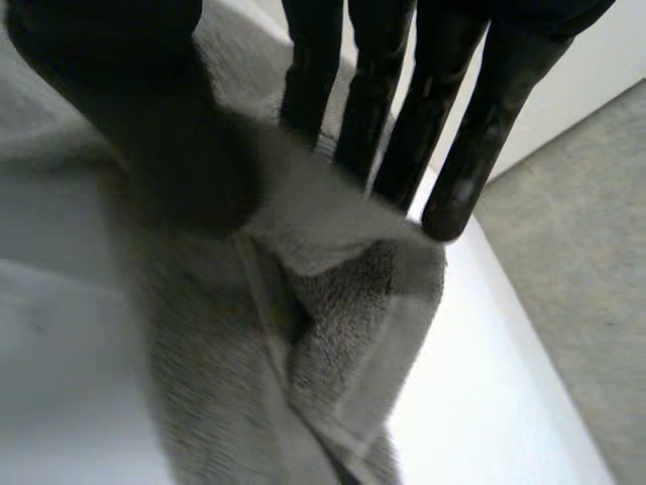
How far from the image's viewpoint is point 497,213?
2.624ft

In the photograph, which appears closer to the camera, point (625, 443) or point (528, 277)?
point (625, 443)

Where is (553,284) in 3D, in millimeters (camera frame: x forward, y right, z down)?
(663, 393, 76)

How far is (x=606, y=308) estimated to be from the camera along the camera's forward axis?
0.59m

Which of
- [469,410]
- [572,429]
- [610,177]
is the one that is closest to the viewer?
[469,410]

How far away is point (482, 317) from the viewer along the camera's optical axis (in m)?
0.48

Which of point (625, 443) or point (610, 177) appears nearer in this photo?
point (625, 443)

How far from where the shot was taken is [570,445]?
0.46 meters

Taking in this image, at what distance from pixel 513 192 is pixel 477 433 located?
0.60 m

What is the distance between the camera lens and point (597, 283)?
61.6cm

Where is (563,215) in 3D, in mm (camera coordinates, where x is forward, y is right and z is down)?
(700, 433, -42)

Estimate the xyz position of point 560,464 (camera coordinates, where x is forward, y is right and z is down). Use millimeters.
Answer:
(400, 245, 229)

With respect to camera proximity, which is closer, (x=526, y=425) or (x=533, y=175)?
(x=526, y=425)

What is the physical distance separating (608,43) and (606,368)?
1.668 feet

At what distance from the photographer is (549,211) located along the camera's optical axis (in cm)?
72.1

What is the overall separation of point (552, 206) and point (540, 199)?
0.094 ft

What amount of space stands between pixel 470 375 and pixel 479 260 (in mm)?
306

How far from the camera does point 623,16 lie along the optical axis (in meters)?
0.61

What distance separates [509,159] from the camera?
78.7 cm

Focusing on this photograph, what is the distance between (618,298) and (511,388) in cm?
30.2

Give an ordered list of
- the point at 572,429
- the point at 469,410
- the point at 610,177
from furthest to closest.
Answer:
the point at 610,177, the point at 572,429, the point at 469,410

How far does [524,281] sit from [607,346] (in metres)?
0.16

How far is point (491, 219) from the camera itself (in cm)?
80.4
